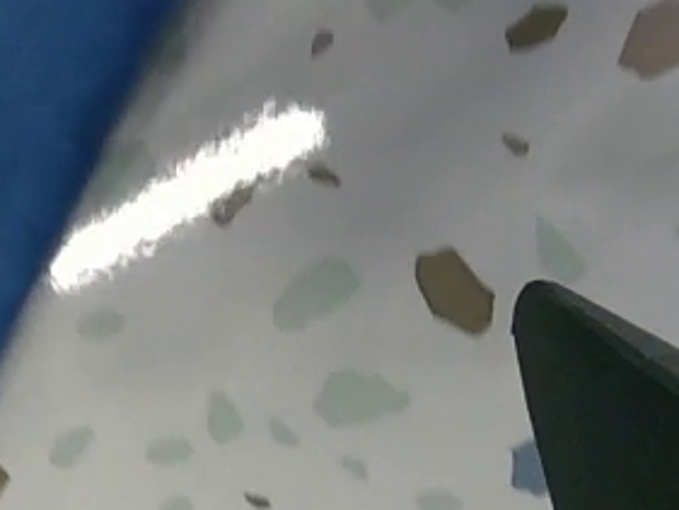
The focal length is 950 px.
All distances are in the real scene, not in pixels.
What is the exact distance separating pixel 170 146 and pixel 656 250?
0.09 m

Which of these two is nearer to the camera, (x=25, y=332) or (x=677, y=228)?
(x=677, y=228)

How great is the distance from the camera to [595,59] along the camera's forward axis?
158mm

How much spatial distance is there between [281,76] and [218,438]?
0.284ft

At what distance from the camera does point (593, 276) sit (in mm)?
179

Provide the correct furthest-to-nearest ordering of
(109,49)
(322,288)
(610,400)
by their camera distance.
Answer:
(322,288), (109,49), (610,400)

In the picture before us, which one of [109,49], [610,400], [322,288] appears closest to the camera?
[610,400]

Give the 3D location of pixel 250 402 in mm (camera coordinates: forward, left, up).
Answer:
(205, 19, -31)

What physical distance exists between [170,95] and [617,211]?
82 mm

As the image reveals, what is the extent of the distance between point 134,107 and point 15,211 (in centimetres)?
3.3

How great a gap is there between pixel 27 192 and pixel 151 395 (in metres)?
0.06

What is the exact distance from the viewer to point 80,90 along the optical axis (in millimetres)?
165

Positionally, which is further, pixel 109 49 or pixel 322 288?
pixel 322 288

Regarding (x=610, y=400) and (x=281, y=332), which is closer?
(x=610, y=400)

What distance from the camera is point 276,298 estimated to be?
0.19 meters

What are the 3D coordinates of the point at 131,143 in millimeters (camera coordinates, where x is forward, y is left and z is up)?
(176, 39, 21)

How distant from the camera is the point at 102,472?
0.22 meters

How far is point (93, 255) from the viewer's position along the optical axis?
19.0 centimetres

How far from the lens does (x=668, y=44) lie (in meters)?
0.16

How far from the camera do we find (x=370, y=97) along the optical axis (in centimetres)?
16.6

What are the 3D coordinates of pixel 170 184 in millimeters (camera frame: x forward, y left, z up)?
(179, 32, 13)

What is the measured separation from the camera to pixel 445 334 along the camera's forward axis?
0.622 feet
